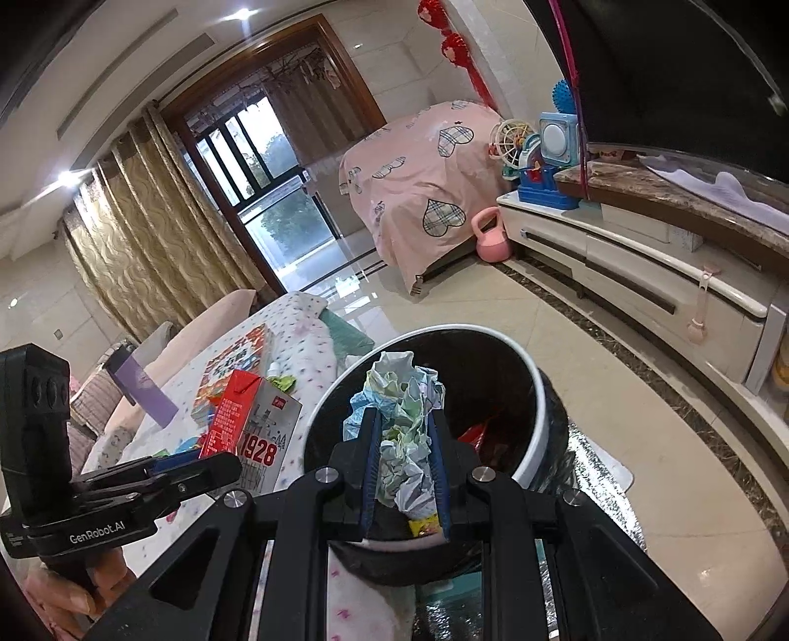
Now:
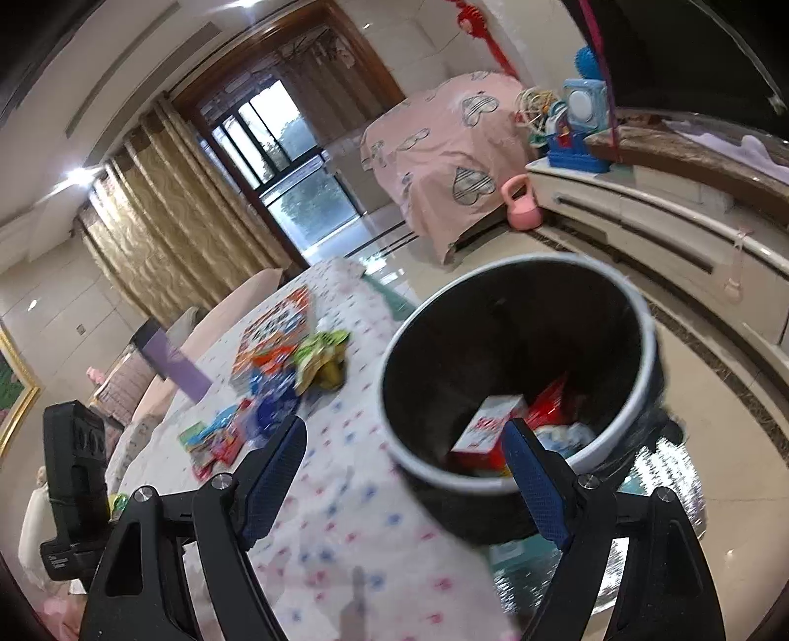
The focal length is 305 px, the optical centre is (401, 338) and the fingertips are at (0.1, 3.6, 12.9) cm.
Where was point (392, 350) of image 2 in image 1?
[320, 408]
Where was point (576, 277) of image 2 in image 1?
[492, 346]
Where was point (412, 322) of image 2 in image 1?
[341, 380]
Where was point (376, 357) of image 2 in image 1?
[311, 410]
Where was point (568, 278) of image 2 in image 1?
[486, 346]
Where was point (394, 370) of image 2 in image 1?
[322, 425]
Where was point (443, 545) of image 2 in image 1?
[347, 582]
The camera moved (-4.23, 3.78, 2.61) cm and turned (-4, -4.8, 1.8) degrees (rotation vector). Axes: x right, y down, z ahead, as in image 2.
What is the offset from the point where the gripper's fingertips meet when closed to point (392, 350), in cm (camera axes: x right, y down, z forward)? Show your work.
In image 1: (320, 408)
Lens distortion: too large to triangulate
Estimated depth ≈ 25.3 cm
Right of the camera = (x − centre x) × depth ÷ focal length = (392 − 401) × 25.3 ÷ 305 = -0.7 cm
Down from the camera = (y − centre y) × depth ÷ focal length = (350 − 338) × 25.3 ÷ 305 = 1.0 cm
Offset = (right, down, depth) − fingertips = (-0.7, 1.0, 25.3) − (0.1, 3.6, 12.9) = (-0.8, -2.6, 12.4) cm
Between the fingers? no
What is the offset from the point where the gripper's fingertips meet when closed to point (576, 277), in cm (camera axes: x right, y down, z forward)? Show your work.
In image 1: (492, 346)
Lens distortion: too large to triangulate
Estimated depth ≈ 21.1 cm
Right of the camera ≈ 14.0 cm
Down from the camera ≈ -4.8 cm
Offset = (right, down, depth) − fingertips = (14.0, -4.8, 21.1) − (0.1, 3.6, 12.9) = (13.9, -8.4, 8.2) cm
Between the fingers? no
